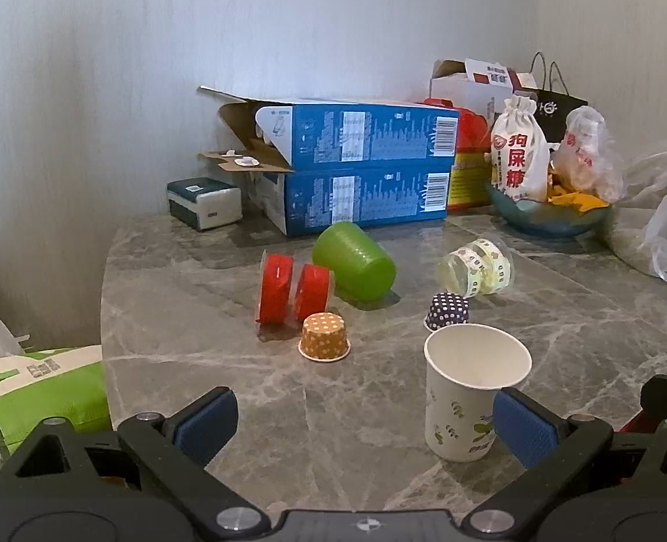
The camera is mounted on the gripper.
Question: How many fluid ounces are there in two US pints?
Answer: There are 32 US fluid ounces in two US pints.

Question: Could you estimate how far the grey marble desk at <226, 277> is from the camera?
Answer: 54 centimeters.

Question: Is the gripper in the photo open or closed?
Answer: Open

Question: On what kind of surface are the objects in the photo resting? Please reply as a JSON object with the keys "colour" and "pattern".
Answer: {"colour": "grey", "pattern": "marbled"}

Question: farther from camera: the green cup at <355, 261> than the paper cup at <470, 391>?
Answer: Yes.

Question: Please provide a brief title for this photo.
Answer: Robot Gripper at a Cluttered Table

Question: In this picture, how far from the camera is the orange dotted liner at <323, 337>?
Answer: 37 centimeters.

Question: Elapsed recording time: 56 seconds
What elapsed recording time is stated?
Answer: 56 seconds

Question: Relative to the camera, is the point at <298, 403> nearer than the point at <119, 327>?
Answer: Yes.

